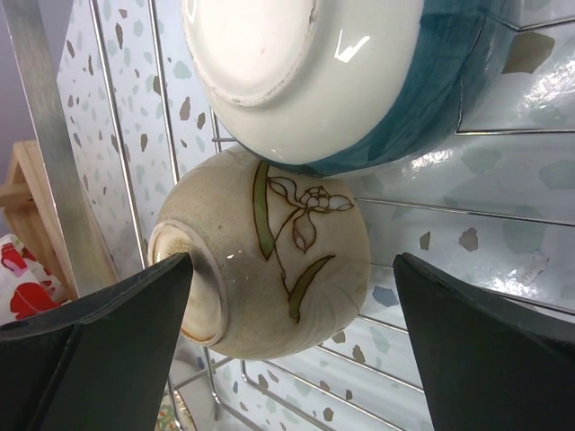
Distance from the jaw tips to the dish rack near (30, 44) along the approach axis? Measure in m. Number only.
0.08
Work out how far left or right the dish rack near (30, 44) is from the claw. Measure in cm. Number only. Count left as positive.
+12
